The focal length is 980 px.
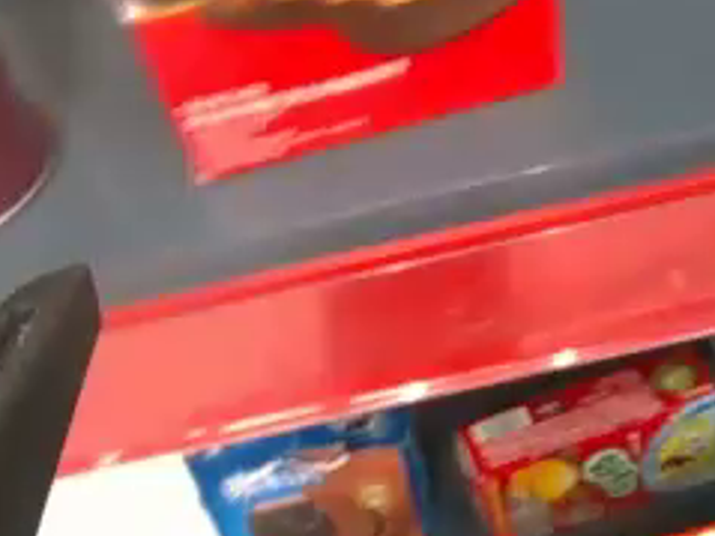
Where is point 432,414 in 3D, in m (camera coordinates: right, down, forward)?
(0.047, 0.092, 0.611)

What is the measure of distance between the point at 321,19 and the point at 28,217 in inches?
3.72

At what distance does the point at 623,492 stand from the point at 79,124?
0.419 metres

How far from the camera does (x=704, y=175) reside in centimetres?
22.6

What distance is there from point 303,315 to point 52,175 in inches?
3.36

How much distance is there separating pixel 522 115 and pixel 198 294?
0.090 metres

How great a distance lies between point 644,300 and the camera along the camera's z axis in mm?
234

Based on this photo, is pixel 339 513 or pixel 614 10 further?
pixel 339 513

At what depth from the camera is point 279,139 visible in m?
0.248

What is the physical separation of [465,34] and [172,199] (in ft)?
0.272

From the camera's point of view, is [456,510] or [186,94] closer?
[186,94]

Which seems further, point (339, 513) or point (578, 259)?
point (339, 513)

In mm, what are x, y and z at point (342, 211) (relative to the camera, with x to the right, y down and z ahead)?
(-3, -13, 236)

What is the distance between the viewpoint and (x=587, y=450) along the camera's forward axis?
21.57 inches

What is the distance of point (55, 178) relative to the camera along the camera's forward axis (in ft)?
0.883

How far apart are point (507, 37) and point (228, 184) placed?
3.03 inches

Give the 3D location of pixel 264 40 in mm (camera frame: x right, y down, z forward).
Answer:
(-21, -51, 230)

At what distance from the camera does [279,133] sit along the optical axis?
0.247 m

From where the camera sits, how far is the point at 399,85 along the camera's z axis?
0.242m

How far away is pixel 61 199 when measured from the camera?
0.861ft

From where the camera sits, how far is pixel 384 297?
0.767 feet
